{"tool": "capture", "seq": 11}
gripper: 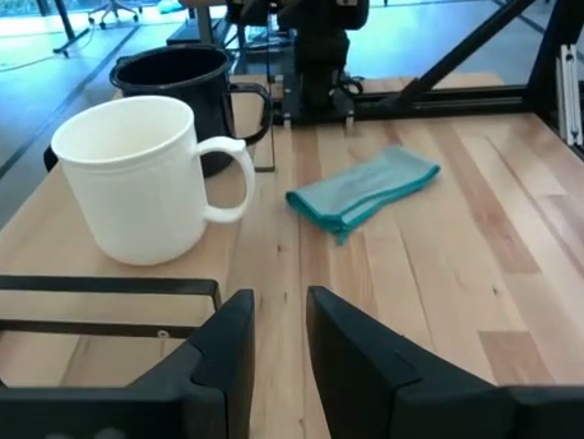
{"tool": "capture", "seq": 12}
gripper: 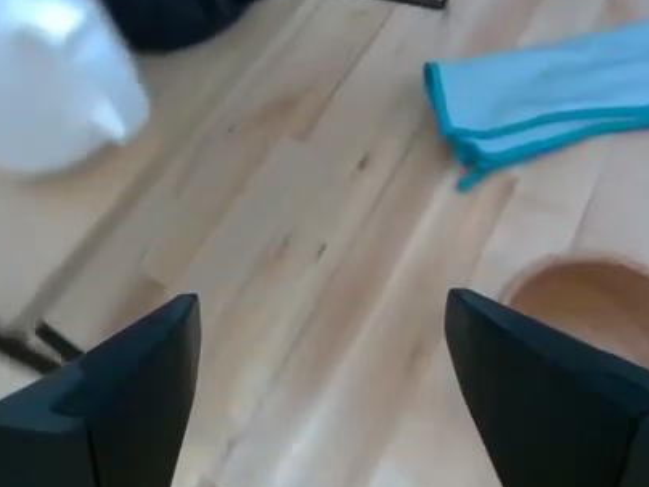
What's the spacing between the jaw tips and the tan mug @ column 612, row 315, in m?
0.224 meters

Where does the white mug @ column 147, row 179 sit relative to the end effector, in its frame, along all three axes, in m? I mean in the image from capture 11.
left 0.064 meters, up 0.004 meters, forward 0.136 meters

